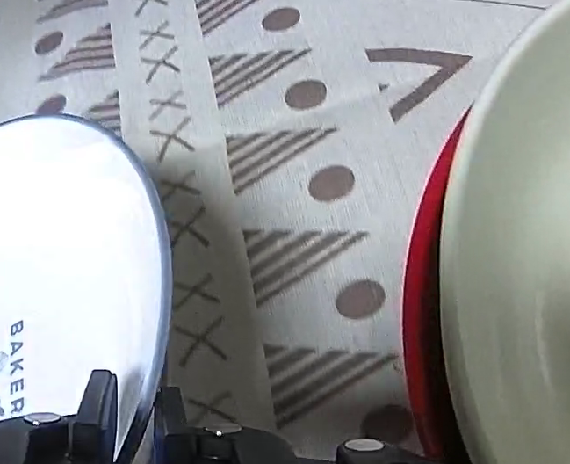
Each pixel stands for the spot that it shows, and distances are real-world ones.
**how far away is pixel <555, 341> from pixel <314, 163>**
12.0cm

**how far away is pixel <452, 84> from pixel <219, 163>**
10.2cm

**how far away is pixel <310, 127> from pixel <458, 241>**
14.7cm

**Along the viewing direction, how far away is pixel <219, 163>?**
26.8cm

